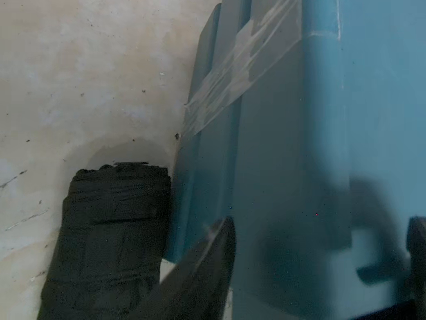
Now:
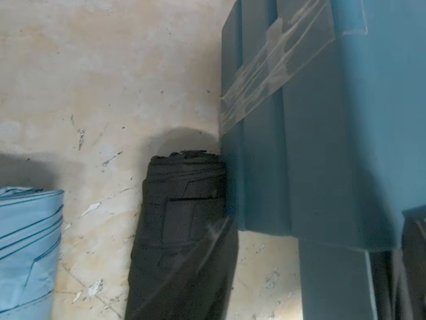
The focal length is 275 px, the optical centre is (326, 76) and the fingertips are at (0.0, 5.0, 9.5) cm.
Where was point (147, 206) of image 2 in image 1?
[66, 231]
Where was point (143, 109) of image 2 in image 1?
[56, 116]
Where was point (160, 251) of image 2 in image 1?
[77, 288]
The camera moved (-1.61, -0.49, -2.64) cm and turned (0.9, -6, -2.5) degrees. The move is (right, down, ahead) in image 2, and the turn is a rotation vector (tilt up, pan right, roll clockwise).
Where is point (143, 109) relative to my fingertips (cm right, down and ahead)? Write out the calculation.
In image 1: (56, 116)
Lens distortion: small
Without the rotation = (56, 116) rotated by (-0.9, 6, 2.5) degrees = (106, 106)
Shift in x = 106 - 143 = -37 px
Pixels from centre = 106 - 326 = -220 px
Depth = (focal length × move right - pixels from centre × move ahead) / shift = (275 × (-1.61) - (-220) × (-2.64)) / (-37) = (-442.75 - 580.8) / (-37) = -1023.55 / (-37) = 27.7 cm
Right of the camera ≈ -18.5 cm
Down from the camera ≈ 3.1 cm
Offset = (right, down, depth) - fingertips = (-18.5, 3.1, 27.7) - (0.0, 5.0, 9.5) = (-18.5, -1.9, 18.2) cm
Between the fingers? no
